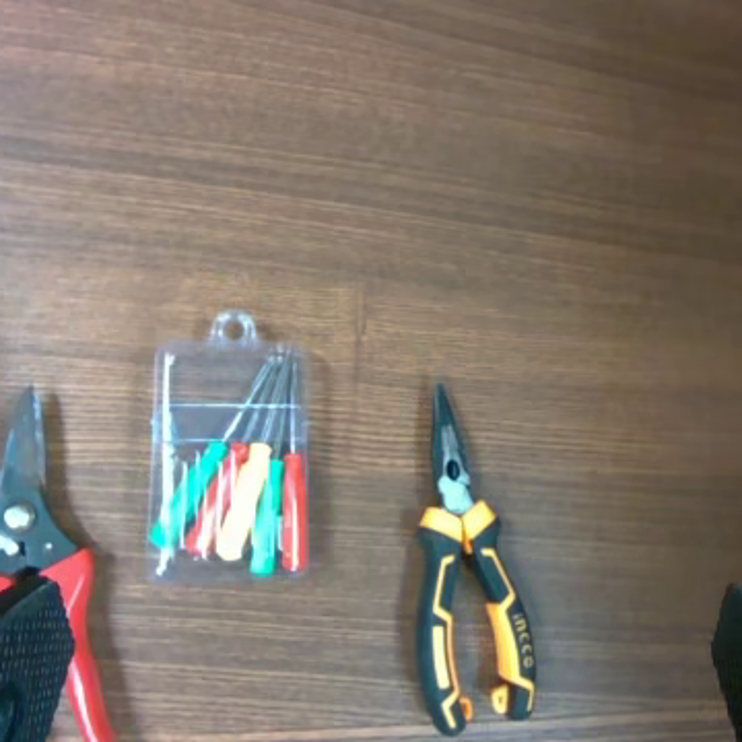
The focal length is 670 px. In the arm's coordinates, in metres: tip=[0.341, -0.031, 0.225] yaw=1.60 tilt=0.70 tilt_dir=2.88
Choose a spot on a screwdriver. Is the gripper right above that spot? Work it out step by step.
Screwdriver: at (238, 524)
Where the gripper would land: (281, 556)
Error right in the picture: about -0.021 m
Error up in the picture: about 0.015 m
Picture right, in the arm's axes = (cos(yaw), sin(yaw)) = (cos(1.60), sin(1.60)) = (-0.029, 1.000)
Picture up, in the arm's axes = (-sin(yaw), cos(yaw)) = (-1.000, -0.029)
Move = error right * picture right + error up * picture up = -0.021 * (-0.029, 1.000) + 0.015 * (-1.000, -0.029) = (-0.014, -0.021) m
Goal = tip + move = (0.341, -0.031) + (-0.014, -0.021) = (0.327, -0.052) m
Distance to move = sqrt((-0.014)^2 + (-0.021)^2) = 0.025 m
Lined up (within 0.02 m)? 0.025 >= 0.02, so no
